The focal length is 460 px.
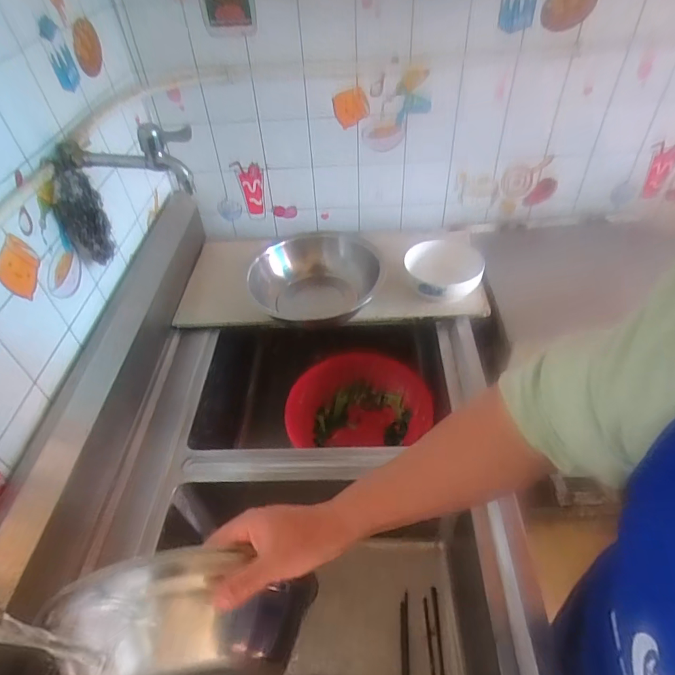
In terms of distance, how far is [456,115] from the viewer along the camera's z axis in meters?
0.863

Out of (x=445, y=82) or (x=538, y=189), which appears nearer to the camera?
(x=445, y=82)

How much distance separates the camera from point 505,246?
96.8cm

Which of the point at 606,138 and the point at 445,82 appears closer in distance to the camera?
the point at 445,82

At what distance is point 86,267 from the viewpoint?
2.221 feet

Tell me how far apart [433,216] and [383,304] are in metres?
0.396

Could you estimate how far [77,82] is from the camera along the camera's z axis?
0.680 meters

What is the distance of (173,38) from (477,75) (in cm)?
53.5

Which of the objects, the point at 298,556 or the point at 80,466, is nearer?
the point at 298,556

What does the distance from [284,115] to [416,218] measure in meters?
0.393

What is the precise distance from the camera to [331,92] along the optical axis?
0.866 metres

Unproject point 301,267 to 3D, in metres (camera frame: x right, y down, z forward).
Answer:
(-0.073, -0.141, 0.918)

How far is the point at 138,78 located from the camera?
2.709 feet

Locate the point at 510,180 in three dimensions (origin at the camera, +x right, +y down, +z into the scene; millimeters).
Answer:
(363, -329, 958)

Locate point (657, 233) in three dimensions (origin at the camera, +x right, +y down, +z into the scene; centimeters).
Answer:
(70.8, -22.9, 101.0)

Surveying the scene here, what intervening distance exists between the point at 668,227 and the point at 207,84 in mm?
1021

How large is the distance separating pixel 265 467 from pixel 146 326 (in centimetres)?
35.8

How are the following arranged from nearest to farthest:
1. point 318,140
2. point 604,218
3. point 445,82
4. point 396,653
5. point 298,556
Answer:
point 298,556, point 396,653, point 445,82, point 318,140, point 604,218

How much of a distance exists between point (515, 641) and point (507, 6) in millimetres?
834

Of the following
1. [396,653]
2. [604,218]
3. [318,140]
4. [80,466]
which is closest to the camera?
[80,466]

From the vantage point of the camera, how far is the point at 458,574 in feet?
2.187

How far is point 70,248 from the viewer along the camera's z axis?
2.121 feet

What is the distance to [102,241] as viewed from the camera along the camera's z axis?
65.7cm
